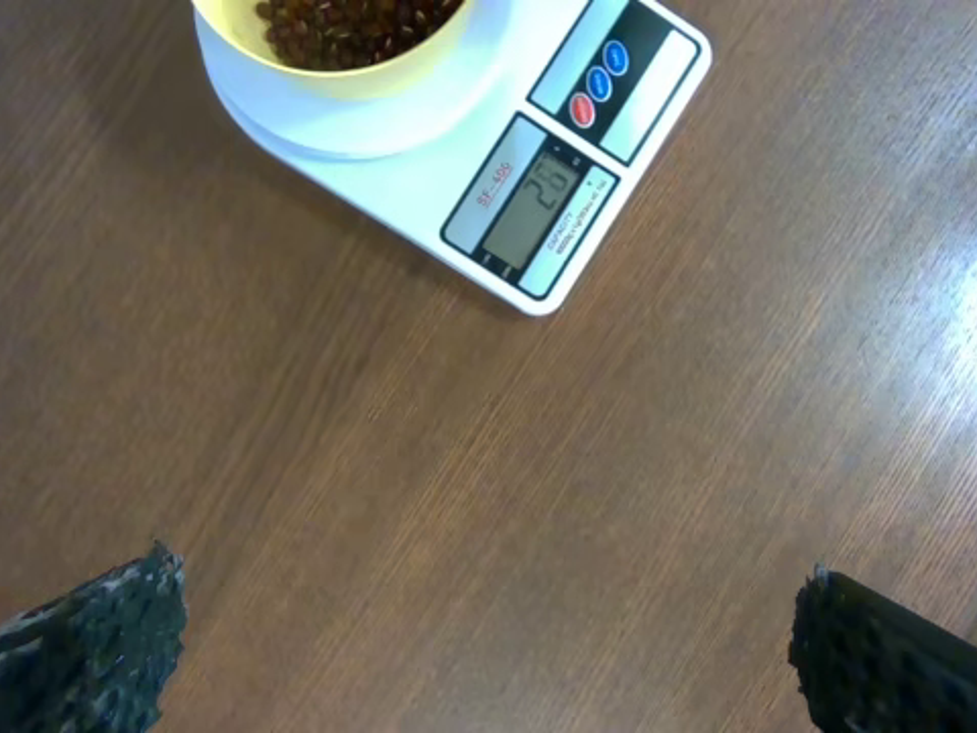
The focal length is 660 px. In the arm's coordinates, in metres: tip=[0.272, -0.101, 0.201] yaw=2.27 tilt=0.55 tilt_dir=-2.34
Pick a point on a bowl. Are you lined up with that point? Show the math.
Bowl: at (369, 82)
Where the gripper would land: (525, 483)
Offset right in the image ≈ -0.059 m
Offset up in the image ≈ 0.154 m
Image right, in the arm's axes = (cos(yaw), sin(yaw)) = (cos(2.27), sin(2.27)) = (-0.644, 0.765)
Image up, in the arm's axes = (-sin(yaw), cos(yaw)) = (-0.765, -0.644)
Move = offset right × image right + offset up × image up = -0.059 × (-0.644, 0.765) + 0.154 × (-0.765, -0.644) = (-0.080, -0.144) m
Goal = tip + move = (0.272, -0.101) + (-0.080, -0.144) = (0.192, -0.245) m
Distance to move = √((-0.080)² + (-0.144)²) = 0.165 m
Lined up (within 0.02 m)? 0.165 ≥ 0.02, so no
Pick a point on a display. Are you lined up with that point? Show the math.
Display: at (550, 182)
Where the gripper would land: (525, 483)
Offset right in the image ≈ 0.010 m
Offset up in the image ≈ 0.135 m
Image right, in the arm's axes = (cos(yaw), sin(yaw)) = (cos(2.27), sin(2.27)) = (-0.644, 0.765)
Image up, in the arm's axes = (-sin(yaw), cos(yaw)) = (-0.765, -0.644)
Move = offset right × image right + offset up × image up = 0.010 × (-0.644, 0.765) + 0.135 × (-0.765, -0.644) = (-0.110, -0.079) m
Goal = tip + move = (0.272, -0.101) + (-0.110, -0.079) = (0.162, -0.180) m
Distance to move = √((-0.110)² + (-0.079)²) = 0.135 m
Lined up (within 0.02 m)? 0.135 ≥ 0.02, so no
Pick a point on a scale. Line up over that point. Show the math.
Scale: at (491, 161)
Where the gripper would land: (525, 483)
Offset right in the image ≈ -0.016 m
Offset up in the image ≈ 0.143 m
Image right, in the arm's axes = (cos(yaw), sin(yaw)) = (cos(2.27), sin(2.27)) = (-0.644, 0.765)
Image up, in the arm's axes = (-sin(yaw), cos(yaw)) = (-0.765, -0.644)
Move = offset right × image right + offset up × image up = -0.016 × (-0.644, 0.765) + 0.143 × (-0.765, -0.644) = (-0.099, -0.104) m
Goal = tip + move = (0.272, -0.101) + (-0.099, -0.104) = (0.173, -0.205) m
Distance to move = √((-0.099)² + (-0.104)²) = 0.144 m
Already lined up (within 0.02 m)? 0.144 ≥ 0.02, so no
